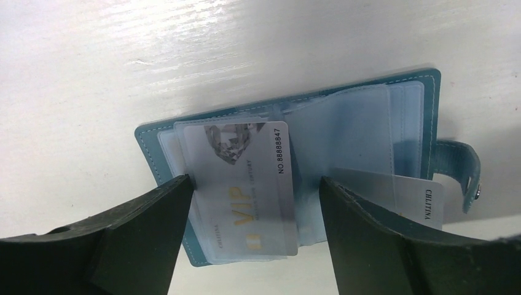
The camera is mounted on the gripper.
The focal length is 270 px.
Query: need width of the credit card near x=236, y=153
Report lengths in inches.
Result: 2 inches
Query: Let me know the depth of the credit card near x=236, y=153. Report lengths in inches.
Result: 5 inches
